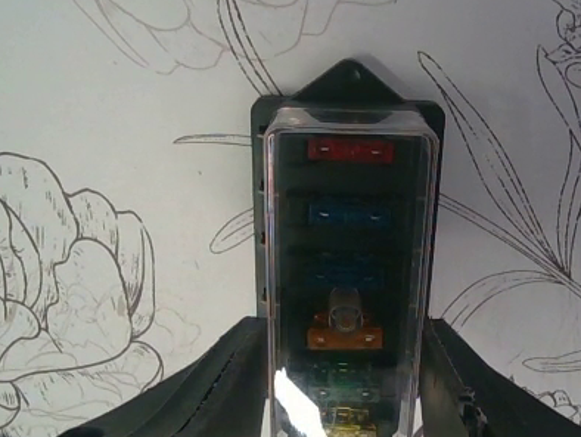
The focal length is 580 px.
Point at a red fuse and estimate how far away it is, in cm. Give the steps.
Location: (323, 148)
Edge pixels: (308, 148), (392, 153)
Span in the image = √((392 − 308)² + (153 − 148)²) = 84 px
Real span ≈ 1.9 cm
Distance from the camera = focal length × real span / span in the image = 580 × 1.9 / 84 = 13.1 cm
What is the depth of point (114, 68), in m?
0.16
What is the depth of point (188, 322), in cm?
18.6
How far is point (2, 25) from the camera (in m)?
0.15
